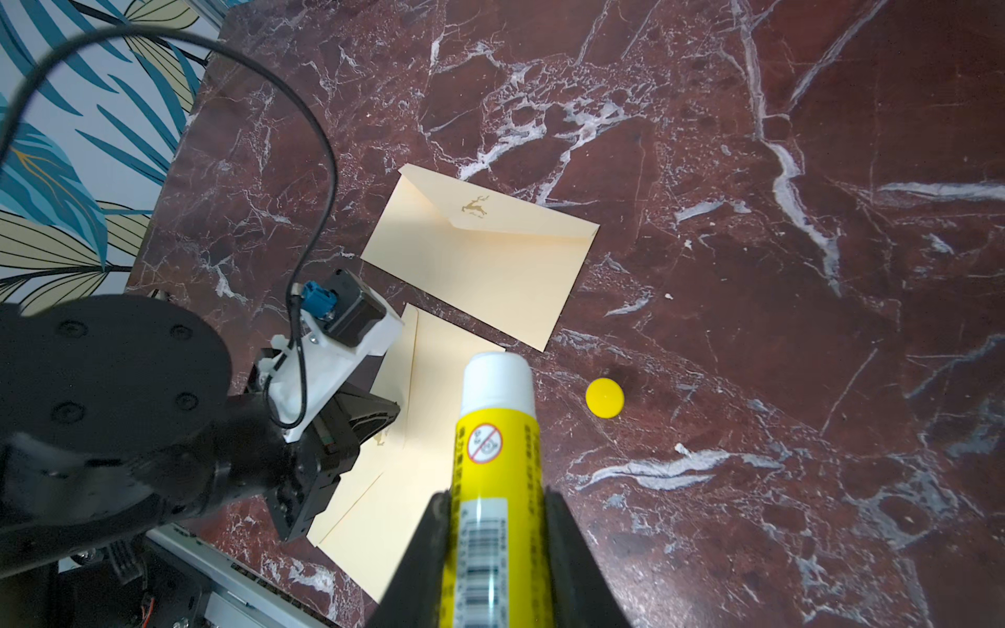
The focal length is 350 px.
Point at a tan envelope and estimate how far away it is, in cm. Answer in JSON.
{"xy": [487, 249], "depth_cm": 32.8}
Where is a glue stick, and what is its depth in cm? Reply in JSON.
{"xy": [497, 579], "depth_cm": 6.7}
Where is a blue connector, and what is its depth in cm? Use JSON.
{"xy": [319, 299], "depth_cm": 19.0}
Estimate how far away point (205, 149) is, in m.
0.54
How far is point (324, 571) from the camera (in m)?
0.31
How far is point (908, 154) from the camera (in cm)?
23.3
